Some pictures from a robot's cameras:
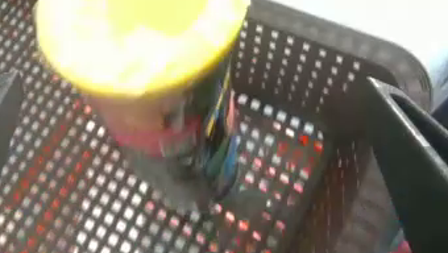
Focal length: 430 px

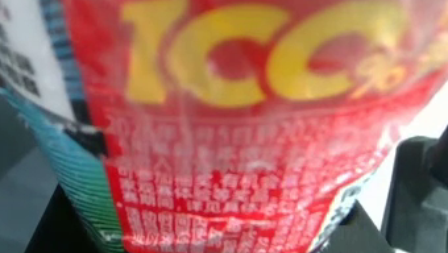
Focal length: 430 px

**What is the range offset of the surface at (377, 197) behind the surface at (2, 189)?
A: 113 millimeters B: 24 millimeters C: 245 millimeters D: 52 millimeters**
C

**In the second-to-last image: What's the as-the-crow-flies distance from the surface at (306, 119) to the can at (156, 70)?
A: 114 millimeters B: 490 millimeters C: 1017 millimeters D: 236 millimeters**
D

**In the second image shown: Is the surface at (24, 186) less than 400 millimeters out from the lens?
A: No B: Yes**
B

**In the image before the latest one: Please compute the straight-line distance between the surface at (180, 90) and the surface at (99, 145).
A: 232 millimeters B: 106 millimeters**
A

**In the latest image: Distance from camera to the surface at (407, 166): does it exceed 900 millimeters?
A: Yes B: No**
B

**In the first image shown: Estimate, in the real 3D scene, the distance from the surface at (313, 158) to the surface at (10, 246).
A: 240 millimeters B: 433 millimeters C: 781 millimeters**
A

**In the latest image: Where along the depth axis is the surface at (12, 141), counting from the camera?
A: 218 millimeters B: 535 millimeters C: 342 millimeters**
C

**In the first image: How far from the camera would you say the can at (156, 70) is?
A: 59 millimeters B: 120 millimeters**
B

